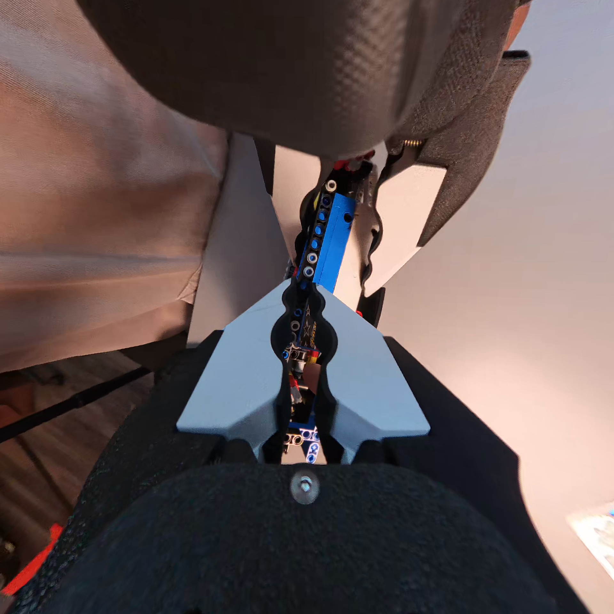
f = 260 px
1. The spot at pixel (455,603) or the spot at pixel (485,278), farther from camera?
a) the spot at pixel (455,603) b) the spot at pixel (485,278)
b)
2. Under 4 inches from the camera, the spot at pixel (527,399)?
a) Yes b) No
b)
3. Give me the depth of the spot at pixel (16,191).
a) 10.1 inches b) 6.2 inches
b)
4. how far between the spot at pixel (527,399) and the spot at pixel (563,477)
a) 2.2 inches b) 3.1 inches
b)
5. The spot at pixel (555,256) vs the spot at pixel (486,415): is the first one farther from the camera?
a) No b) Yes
a)
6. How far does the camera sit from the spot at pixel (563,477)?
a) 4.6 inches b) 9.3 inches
b)
